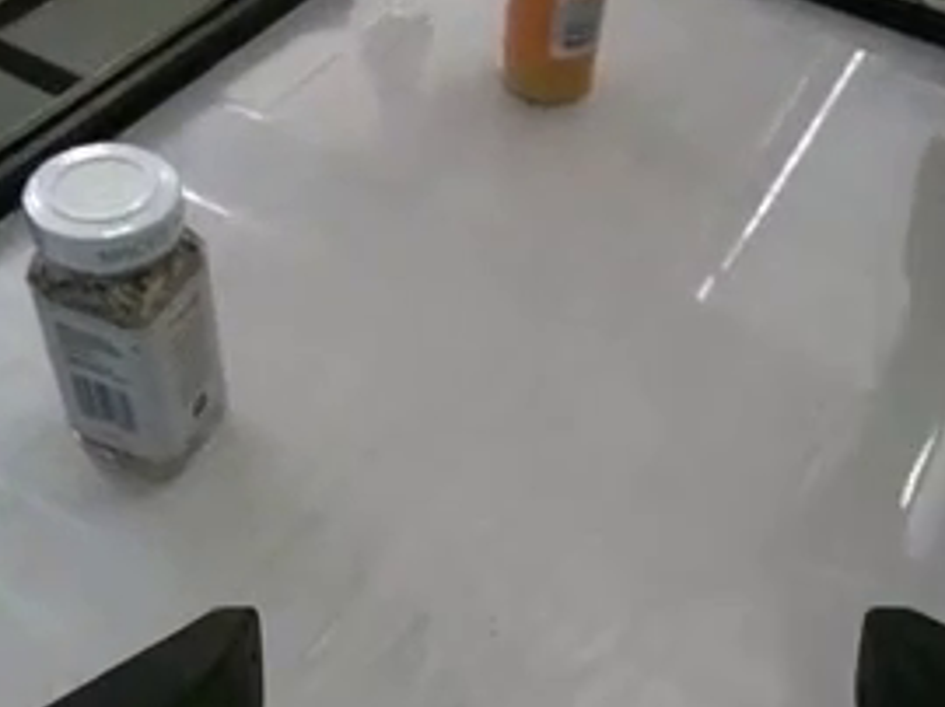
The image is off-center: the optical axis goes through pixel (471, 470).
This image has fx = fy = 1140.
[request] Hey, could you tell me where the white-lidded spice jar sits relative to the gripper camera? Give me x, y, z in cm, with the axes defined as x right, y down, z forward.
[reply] (-10.3, -5.6, 33.0)
